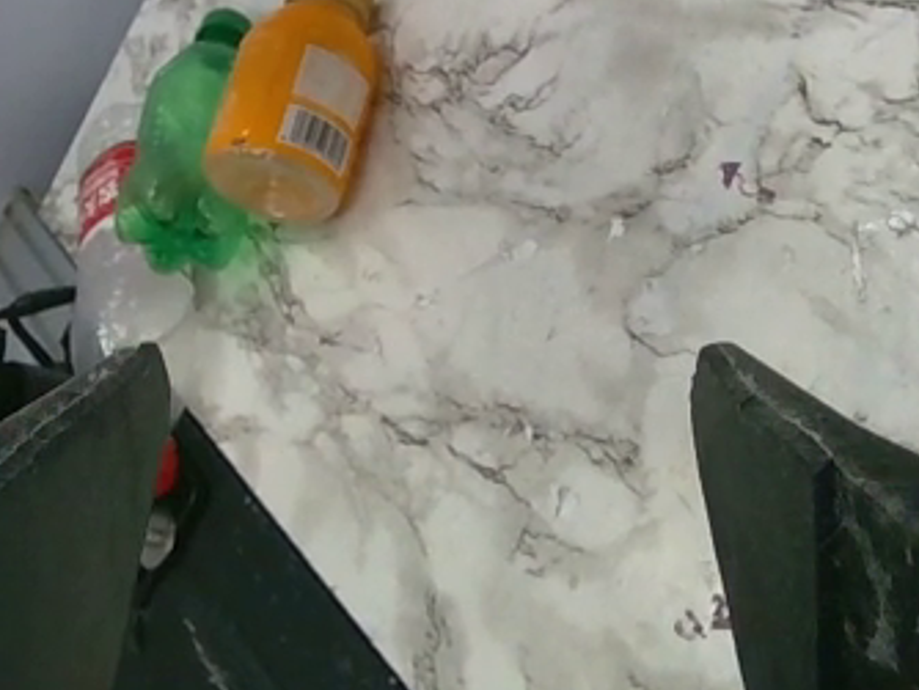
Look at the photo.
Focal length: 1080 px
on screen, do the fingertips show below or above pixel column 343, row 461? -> above
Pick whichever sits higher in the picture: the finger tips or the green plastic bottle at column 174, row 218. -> the green plastic bottle at column 174, row 218
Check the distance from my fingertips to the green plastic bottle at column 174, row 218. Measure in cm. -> around 37.4 cm
